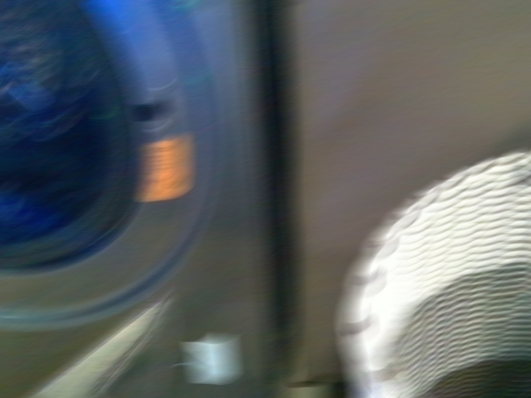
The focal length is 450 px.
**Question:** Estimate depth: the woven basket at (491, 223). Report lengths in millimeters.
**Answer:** 387

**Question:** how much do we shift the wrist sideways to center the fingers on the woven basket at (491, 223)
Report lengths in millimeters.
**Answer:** right 147

